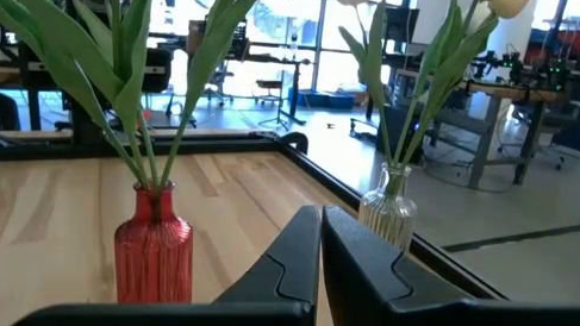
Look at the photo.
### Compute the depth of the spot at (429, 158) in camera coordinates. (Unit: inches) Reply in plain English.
Along the camera's viewing axis, the spot at (429, 158) is 151.3 inches out.

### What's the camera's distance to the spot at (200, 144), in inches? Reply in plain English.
The spot at (200, 144) has a depth from the camera of 30.2 inches.

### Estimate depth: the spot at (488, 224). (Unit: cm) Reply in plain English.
From the lens, the spot at (488, 224) is about 260.2 centimeters away.

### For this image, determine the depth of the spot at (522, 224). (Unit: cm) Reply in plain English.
From where the picture was taken, the spot at (522, 224) is about 263.3 centimeters away.

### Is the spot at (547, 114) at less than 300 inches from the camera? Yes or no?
yes

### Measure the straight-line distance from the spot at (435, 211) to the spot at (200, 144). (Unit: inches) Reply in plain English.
Taking depth into account, the spot at (435, 211) and the spot at (200, 144) are 90.9 inches apart.

